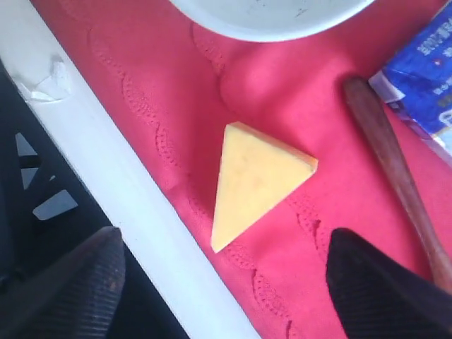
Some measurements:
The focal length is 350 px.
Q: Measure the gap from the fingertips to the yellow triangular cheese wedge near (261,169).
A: 63 millimetres
